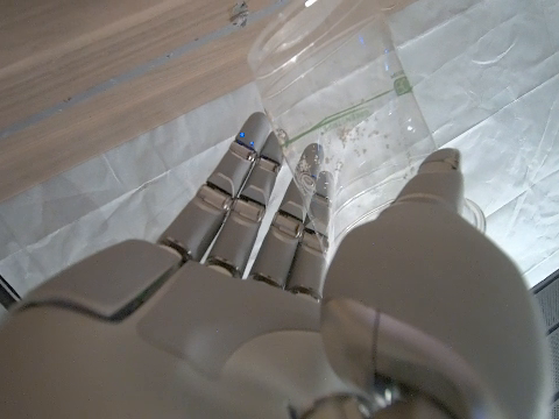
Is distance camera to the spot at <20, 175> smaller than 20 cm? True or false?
False.

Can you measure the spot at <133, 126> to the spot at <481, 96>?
80.8 cm.

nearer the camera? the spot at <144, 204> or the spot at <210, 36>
The spot at <210, 36>.

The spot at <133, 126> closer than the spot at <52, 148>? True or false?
False.

